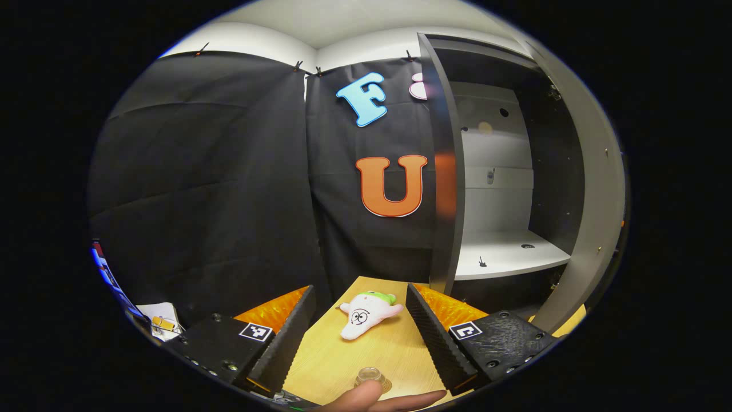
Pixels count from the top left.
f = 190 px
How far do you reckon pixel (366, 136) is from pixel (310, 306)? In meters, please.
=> approx. 0.831 m
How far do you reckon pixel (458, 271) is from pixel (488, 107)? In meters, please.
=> approx. 0.585 m
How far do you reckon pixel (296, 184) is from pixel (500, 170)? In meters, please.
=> approx. 0.838 m
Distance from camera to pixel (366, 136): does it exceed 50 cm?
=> yes
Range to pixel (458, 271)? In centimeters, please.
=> approx. 29.7 cm
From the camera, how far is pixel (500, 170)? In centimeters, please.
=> approx. 44.8 cm
